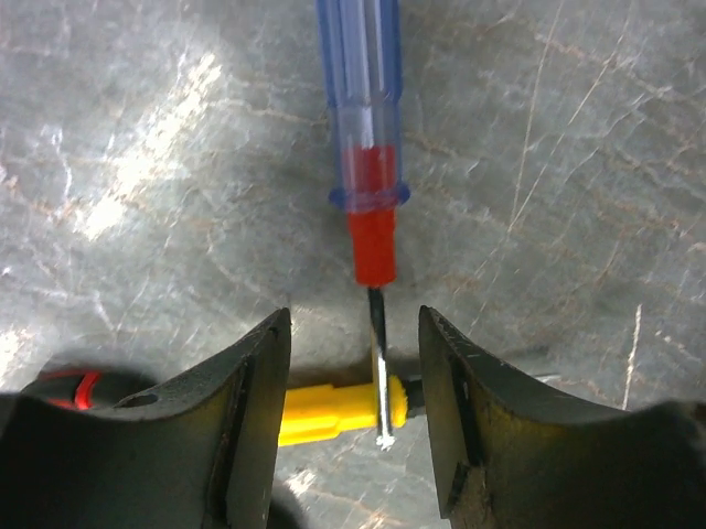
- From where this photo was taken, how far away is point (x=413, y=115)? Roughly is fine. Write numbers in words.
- Five inches
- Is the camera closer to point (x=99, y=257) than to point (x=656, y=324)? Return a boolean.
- True
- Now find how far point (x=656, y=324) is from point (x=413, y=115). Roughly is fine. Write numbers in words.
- Six inches
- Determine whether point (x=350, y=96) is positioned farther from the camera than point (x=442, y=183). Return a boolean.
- False
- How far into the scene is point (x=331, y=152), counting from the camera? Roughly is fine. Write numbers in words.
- Five inches
